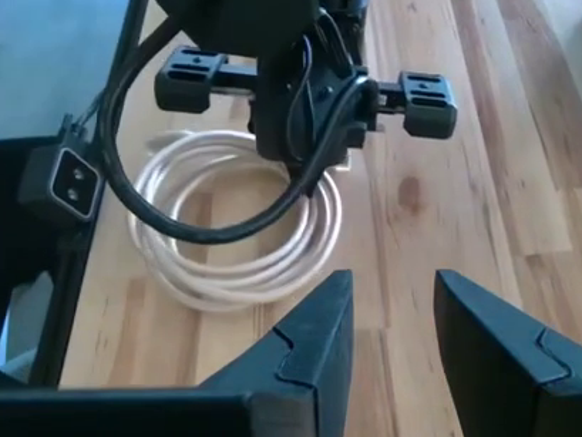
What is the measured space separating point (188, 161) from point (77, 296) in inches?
5.30

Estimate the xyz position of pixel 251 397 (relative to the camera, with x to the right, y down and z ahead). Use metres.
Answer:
(-0.003, 0.014, 0.036)

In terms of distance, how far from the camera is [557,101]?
14.15 inches

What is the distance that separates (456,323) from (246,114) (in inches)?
14.25

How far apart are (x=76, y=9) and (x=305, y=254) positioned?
7.214ft

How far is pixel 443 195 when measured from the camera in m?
0.34

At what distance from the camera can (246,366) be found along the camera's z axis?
0.06 meters

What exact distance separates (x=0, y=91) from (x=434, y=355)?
2120 mm

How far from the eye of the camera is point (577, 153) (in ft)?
1.10

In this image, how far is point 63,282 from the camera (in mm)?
380

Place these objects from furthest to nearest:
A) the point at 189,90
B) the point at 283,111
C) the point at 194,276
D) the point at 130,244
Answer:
the point at 130,244 > the point at 194,276 > the point at 189,90 > the point at 283,111

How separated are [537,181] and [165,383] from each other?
12.04 inches

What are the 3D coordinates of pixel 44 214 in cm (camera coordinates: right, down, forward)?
(-17.7, -0.3, 36.2)

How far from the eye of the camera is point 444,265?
0.32 meters

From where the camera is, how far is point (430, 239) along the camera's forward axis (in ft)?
1.08

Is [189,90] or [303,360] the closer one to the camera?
[303,360]

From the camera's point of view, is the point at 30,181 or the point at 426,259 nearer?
the point at 426,259

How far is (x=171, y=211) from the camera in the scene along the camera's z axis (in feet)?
1.27

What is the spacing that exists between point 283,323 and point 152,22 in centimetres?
51.0

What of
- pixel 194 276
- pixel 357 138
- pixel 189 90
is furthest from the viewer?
pixel 194 276

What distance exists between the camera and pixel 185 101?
0.32m

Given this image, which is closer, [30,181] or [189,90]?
[189,90]

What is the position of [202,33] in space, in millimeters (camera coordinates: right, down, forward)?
(-39, -83, 212)
